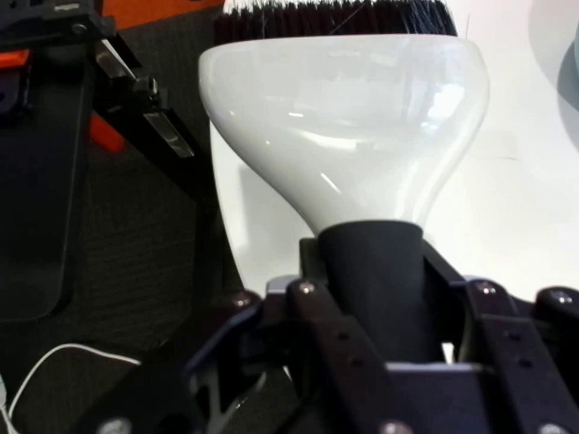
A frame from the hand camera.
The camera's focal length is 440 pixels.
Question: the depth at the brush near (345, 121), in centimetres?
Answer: The brush near (345, 121) has a depth from the camera of 15.7 cm.

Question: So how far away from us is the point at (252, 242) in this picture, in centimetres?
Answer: The camera sees the point at (252, 242) at a depth of 36.6 cm.

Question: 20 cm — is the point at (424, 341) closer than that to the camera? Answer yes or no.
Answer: yes

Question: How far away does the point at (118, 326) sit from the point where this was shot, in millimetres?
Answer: Along the camera's viewing axis, the point at (118, 326) is 1191 mm out.

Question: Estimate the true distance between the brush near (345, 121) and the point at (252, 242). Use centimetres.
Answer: Going straight from the brush near (345, 121) to the point at (252, 242) covers 22.2 cm.

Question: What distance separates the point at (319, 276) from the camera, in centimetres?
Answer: The distance from the camera to the point at (319, 276) is 13.7 cm.

